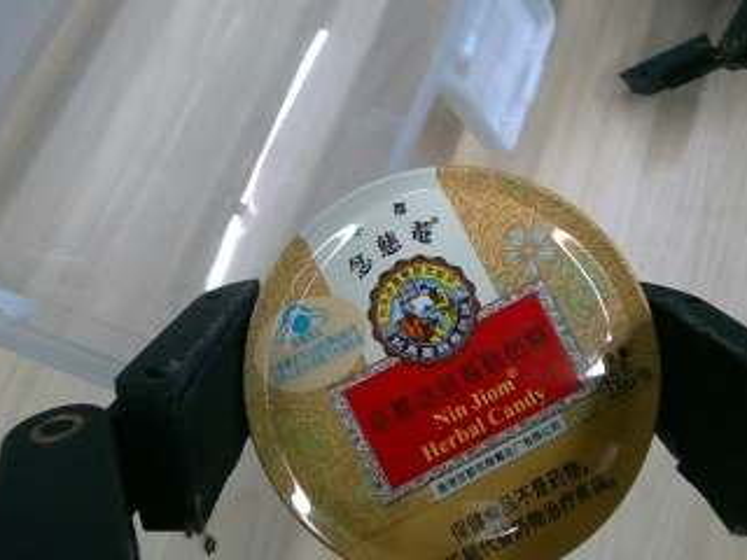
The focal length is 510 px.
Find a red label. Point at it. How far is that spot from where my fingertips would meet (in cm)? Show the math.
Where the fingertips would meet: pixel (442, 313), depth ≈ 11.4 cm
Red label: pixel (430, 411), depth ≈ 8.0 cm
Forward = object depth - fingertip depth = 8.0 - 11.4 = -3.4 cm
Right of the fingertips ≈ -0.5 cm
Down from the fingertips ≈ 1.3 cm
Total distance = √(forward² + right² + down²) = √((-3.4)² + (-0.5)² + 1.3²) = 3.7 cm
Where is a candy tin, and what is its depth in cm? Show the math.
Position in the image: (451, 374)
Edges: (248, 364), (657, 364)
Size in pixels = 657 - 248 = 409 px
Actual size ≈ 6.7 cm
Depth = focal length · actual size / size in pixels = 510 · 6.7 / 409 = 8.4 cm
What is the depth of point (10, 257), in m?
0.237
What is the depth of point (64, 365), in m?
0.228
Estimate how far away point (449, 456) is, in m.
0.080
